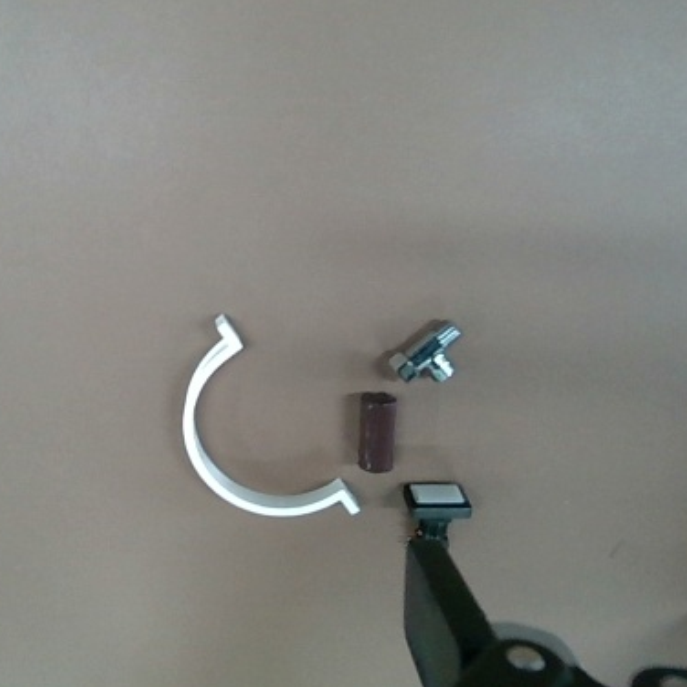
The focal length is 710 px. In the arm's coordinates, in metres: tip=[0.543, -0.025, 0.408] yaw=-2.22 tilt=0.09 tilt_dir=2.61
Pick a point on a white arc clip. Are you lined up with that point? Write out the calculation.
White arc clip: at (216, 477)
Where the gripper would land: (222, 296)
Gap right in the picture: about -0.009 m
Gap up in the picture: about -0.151 m
Picture right, in the arm's axes = (cos(yaw), sin(yaw)) = (cos(-2.22), sin(-2.22)) = (-0.605, -0.797)
Picture up, in the arm's axes = (-sin(yaw), cos(yaw)) = (0.797, -0.605)
Move = gap right * picture right + gap up * picture up = -0.009 * (-0.605, -0.797) + (-0.151) * (0.797, -0.605) = (-0.115, 0.099) m
Target = tip + move = (0.543, -0.025) + (-0.115, 0.099) = (0.428, 0.074) m
Distance to move = sqrt((-0.115)^2 + 0.099^2) = 0.152 m
Lined up (within 0.02 m)? 0.152 >= 0.02, so no
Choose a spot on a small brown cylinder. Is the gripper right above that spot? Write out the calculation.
Small brown cylinder: at (379, 430)
Where the gripper would land: (222, 296)
Gap right in the picture: about 0.124 m
Gap up in the picture: about -0.108 m
Picture right, in the arm's axes = (cos(yaw), sin(yaw)) = (cos(-2.22), sin(-2.22)) = (-0.605, -0.797)
Picture up, in the arm's axes = (-sin(yaw), cos(yaw)) = (0.797, -0.605)
Move = gap right * picture right + gap up * picture up = 0.124 * (-0.605, -0.797) + (-0.108) * (0.797, -0.605) = (-0.161, -0.033) m
Target = tip + move = (0.543, -0.025) + (-0.161, -0.033) = (0.382, -0.058) m
Distance to move = sqrt((-0.161)^2 + (-0.033)^2) = 0.164 m
Lined up (within 0.02 m)? 0.164 >= 0.02, so no
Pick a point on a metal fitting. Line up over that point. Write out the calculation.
Metal fitting: at (430, 351)
Where the gripper would land: (222, 296)
Gap right in the picture: about 0.165 m
Gap up in the picture: about -0.047 m
Picture right, in the arm's axes = (cos(yaw), sin(yaw)) = (cos(-2.22), sin(-2.22)) = (-0.605, -0.797)
Picture up, in the arm's axes = (-sin(yaw), cos(yaw)) = (0.797, -0.605)
Move = gap right * picture right + gap up * picture up = 0.165 * (-0.605, -0.797) + (-0.047) * (0.797, -0.605) = (-0.137, -0.103) m
Target = tip + move = (0.543, -0.025) + (-0.137, -0.103) = (0.406, -0.128) m
Distance to move = sqrt((-0.137)^2 + (-0.103)^2) = 0.171 m
Lined up already (within 0.02 m)? 0.171 >= 0.02, so no
